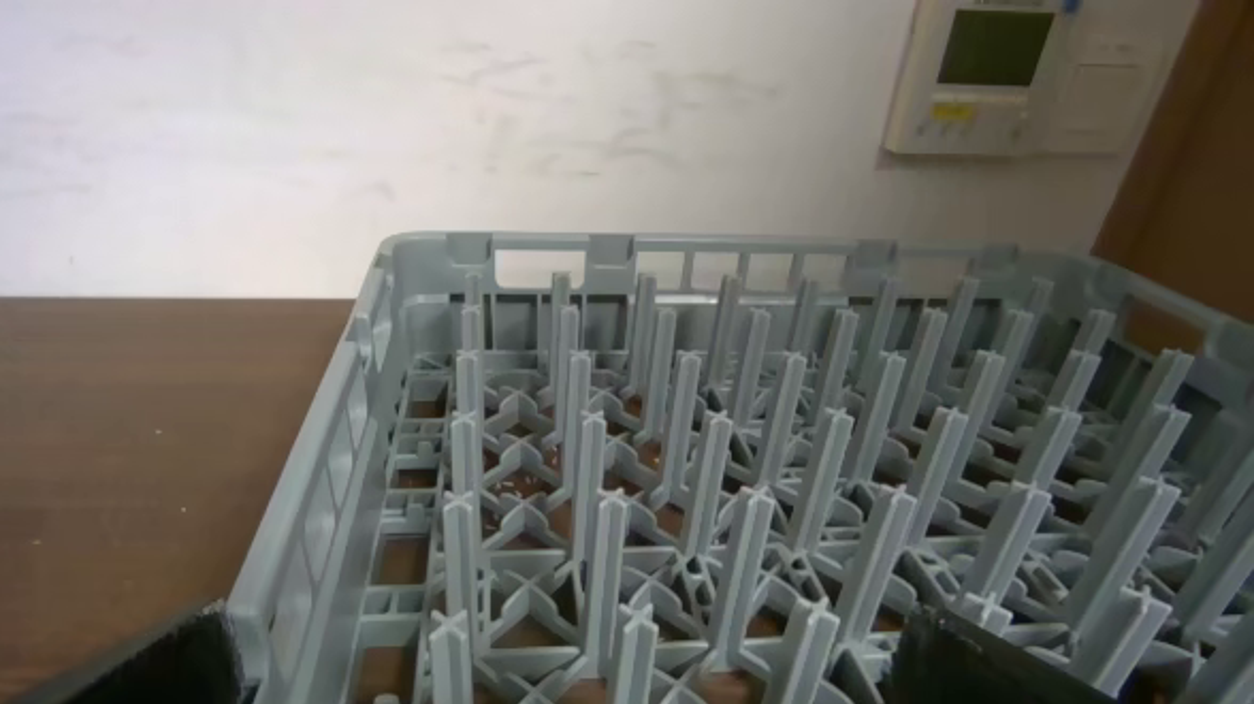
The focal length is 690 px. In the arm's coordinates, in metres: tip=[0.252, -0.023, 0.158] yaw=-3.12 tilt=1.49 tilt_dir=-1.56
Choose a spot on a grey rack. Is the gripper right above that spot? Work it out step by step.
Grey rack: pixel (745, 532)
Spot straight below the gripper: below the image
Gap right in the image ≈ 0.071 m
Gap up in the image ≈ 0.132 m
Image right, in the arm's axes = (cos(yaw), sin(yaw)) = (cos(-3.12), sin(-3.12)) = (-1.000, -0.022)
Image up, in the arm's axes = (-sin(yaw), cos(yaw)) = (0.022, -1.000)
Move = gap right × image right + gap up × image up = 0.071 × (-1.000, -0.022) + 0.132 × (0.022, -1.000) = (-0.068, -0.134) m
Goal = tip + move = (0.252, -0.023) + (-0.068, -0.134) = (0.184, -0.157) m
Distance to move = √((-0.068)² + (-0.134)²) = 0.150 m
Lined up (within 0.02 m)? 0.150 ≥ 0.02, so no
